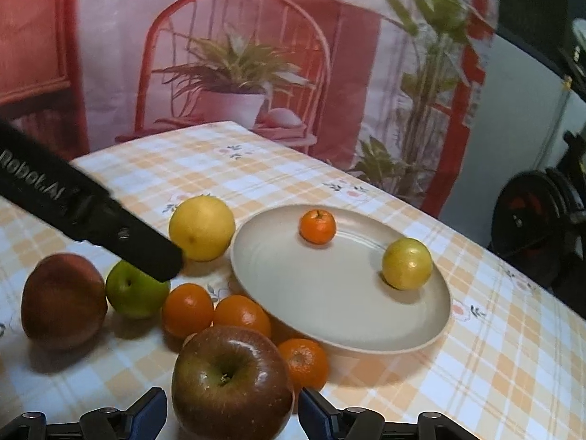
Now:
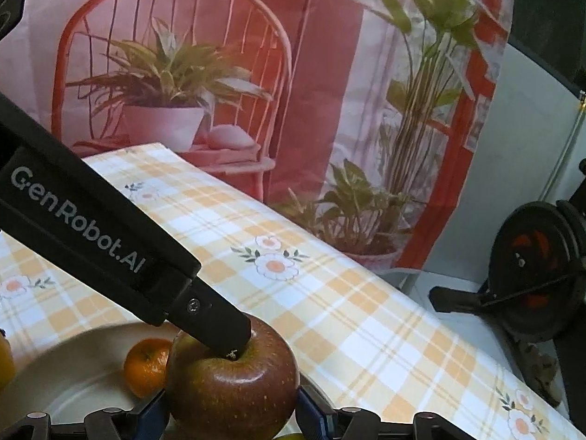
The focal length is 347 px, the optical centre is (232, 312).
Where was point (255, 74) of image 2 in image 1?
[303, 69]
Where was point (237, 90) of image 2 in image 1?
[289, 81]
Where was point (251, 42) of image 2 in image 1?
[300, 45]
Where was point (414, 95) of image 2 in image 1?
[422, 84]
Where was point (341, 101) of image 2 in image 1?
[366, 90]
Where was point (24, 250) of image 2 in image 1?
[177, 180]
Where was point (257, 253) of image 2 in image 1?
[338, 187]
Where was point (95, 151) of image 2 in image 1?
[174, 127]
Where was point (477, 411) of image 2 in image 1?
[490, 271]
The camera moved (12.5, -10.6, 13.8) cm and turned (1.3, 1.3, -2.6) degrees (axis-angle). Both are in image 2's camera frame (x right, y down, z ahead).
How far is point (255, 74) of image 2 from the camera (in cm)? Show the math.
Same point in image 1: (303, 69)
Lens distortion: too large to triangulate
Depth ≈ 48.8 cm
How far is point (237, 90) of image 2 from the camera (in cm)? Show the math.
Same point in image 1: (289, 81)
Lens distortion: too large to triangulate
Depth ≈ 50.8 cm
